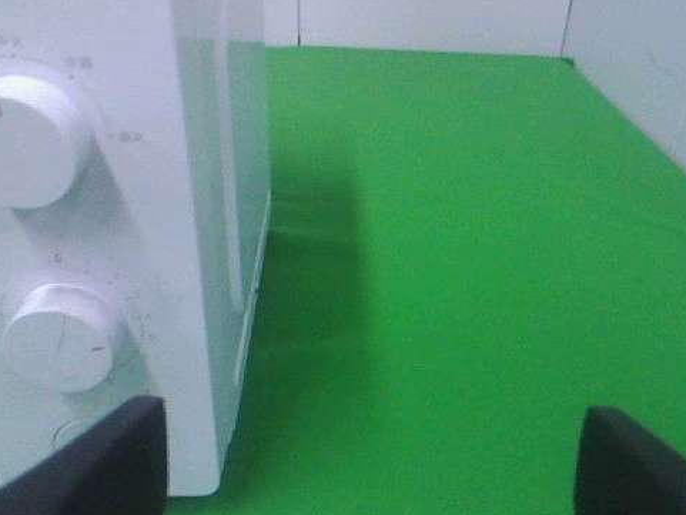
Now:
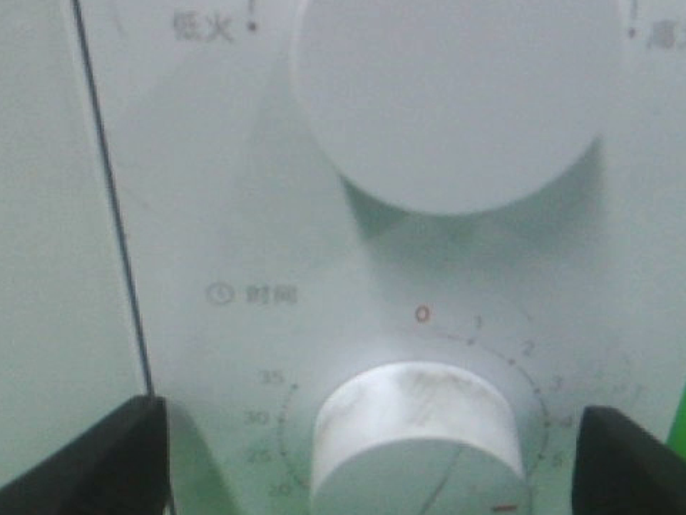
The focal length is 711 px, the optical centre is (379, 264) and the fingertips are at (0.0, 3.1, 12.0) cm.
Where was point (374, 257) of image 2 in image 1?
[26, 230]
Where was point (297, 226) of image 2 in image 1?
out of view
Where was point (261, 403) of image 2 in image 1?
out of view
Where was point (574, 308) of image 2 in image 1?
[133, 255]
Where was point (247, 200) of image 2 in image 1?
out of view
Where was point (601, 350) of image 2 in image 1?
[153, 277]
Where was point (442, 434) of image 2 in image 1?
[55, 311]
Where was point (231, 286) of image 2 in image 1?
out of view
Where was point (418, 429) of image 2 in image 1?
[47, 308]
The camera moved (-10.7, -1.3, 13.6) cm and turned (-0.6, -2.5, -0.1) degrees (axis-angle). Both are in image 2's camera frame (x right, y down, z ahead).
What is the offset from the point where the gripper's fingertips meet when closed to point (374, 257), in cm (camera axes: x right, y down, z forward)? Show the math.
Match in image 1: (26, 230)
Lens distortion: small
Corrected for the turn = (26, 230) rotated by (0.6, 2.5, 0.1) degrees = (64, 223)
Parallax in x = 64 − 374 = -310 px
Pixels from centre = 64 − 379 = -315 px
Depth = (focal length × move right − pixels from centre × move ahead) ÷ parallax = (711 × (-10.7) − (-315) × 13.6) ÷ (-310) = (-7607.7 − (-4284)) ÷ (-310) = -3323.7 ÷ (-310) = 10.7 cm
Right of the camera = (x − centre x) × depth ÷ focal length = (374 − 379) × 10.7 ÷ 711 = -0.1 cm
Down from the camera = (y − centre y) × depth ÷ focal length = (257 − 264) × 10.7 ÷ 711 = -0.1 cm
Offset = (right, down, depth) − fingertips = (-0.1, -0.1, 10.7) − (0.0, 3.1, 12.0) = (-0.1, -3.2, -1.3) cm
If I closed now, would that point be between the fingertips? no
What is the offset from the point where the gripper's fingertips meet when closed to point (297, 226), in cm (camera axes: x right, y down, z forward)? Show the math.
Match in image 1: out of view, so can't triangulate
Depth by eye ≈ 10.8 cm
Right of the camera = (x − centre x) × depth ÷ focal length = (297 − 379) × 10.8 ÷ 711 = -1.2 cm
Down from the camera = (y − centre y) × depth ÷ focal length = (226 − 264) × 10.8 ÷ 711 = -0.6 cm
Offset = (right, down, depth) − fingertips = (-1.2, -0.6, 10.8) − (0.0, 3.1, 12.0) = (-1.2, -3.7, -1.2) cm
If I closed now, would that point be between the fingertips? no
